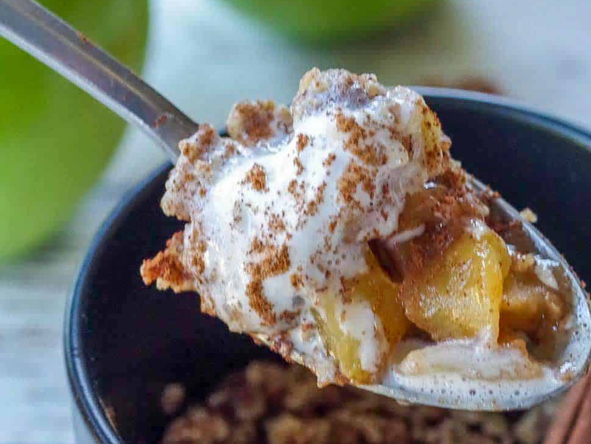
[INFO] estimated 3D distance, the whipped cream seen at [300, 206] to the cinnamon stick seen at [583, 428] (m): 0.062
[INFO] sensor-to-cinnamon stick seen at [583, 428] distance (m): 0.278
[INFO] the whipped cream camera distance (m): 0.238
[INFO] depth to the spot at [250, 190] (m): 0.241
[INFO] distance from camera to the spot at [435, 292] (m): 0.243
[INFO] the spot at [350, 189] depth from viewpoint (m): 0.237
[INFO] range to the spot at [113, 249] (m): 0.263
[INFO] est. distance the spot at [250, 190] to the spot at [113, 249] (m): 0.030
